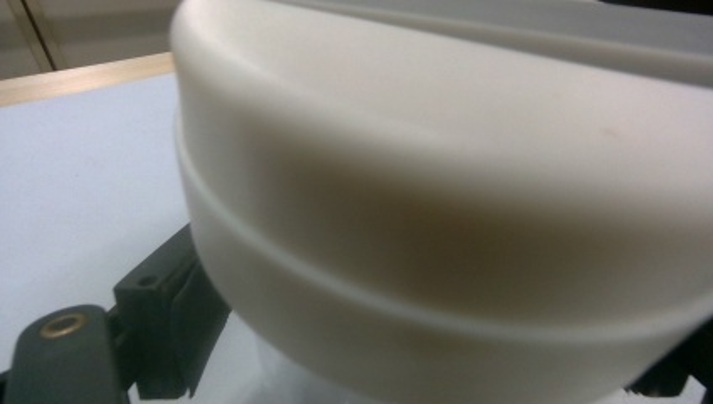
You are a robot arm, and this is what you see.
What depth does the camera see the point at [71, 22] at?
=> 110.6 cm.
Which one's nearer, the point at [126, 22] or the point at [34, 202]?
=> The point at [34, 202].
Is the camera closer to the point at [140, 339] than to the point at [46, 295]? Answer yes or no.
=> Yes.
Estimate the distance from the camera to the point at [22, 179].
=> I'd estimate 18.3 cm.
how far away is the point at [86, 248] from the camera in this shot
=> Roughly 15.6 cm.
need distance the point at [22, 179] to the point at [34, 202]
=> The distance is about 2.3 cm.
